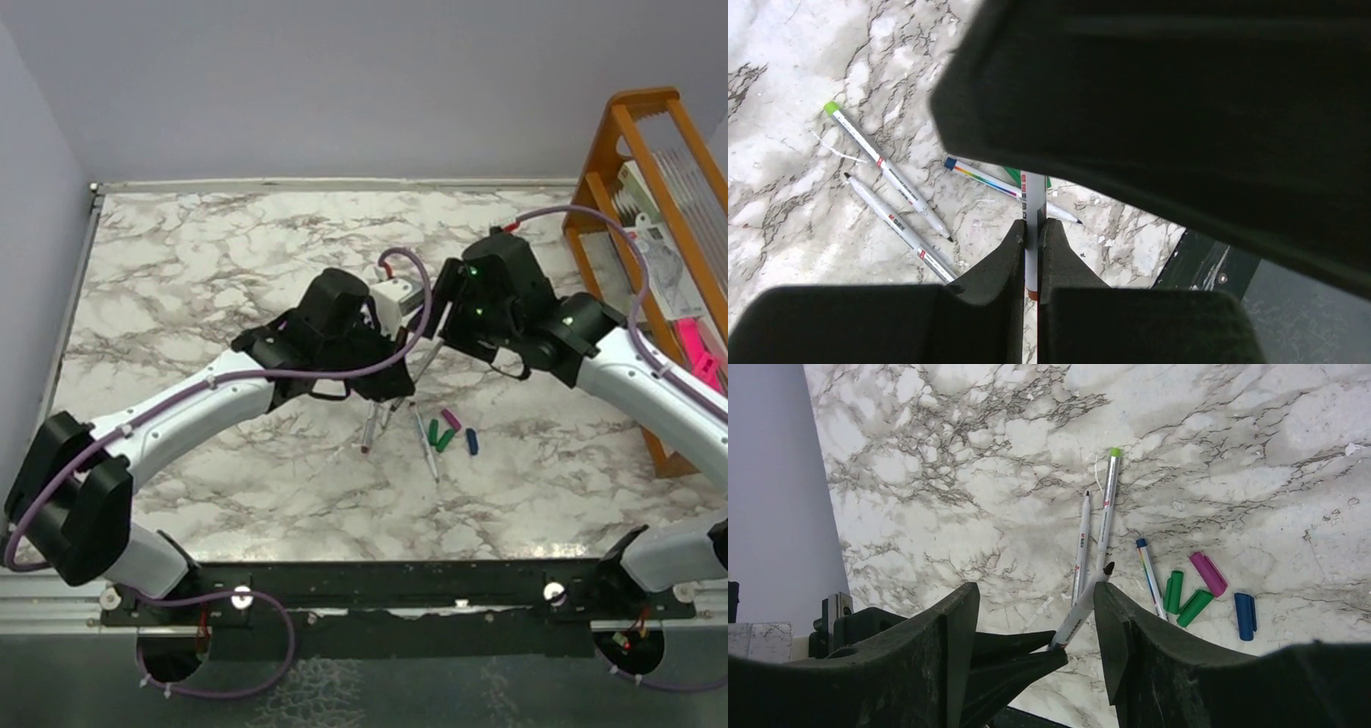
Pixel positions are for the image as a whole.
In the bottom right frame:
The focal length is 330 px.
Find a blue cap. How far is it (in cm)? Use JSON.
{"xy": [1245, 616], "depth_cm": 27.8}
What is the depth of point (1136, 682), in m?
0.084
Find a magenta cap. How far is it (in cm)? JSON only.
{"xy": [1209, 574], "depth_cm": 28.5}
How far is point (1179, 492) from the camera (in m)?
0.294
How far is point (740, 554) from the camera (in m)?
0.528
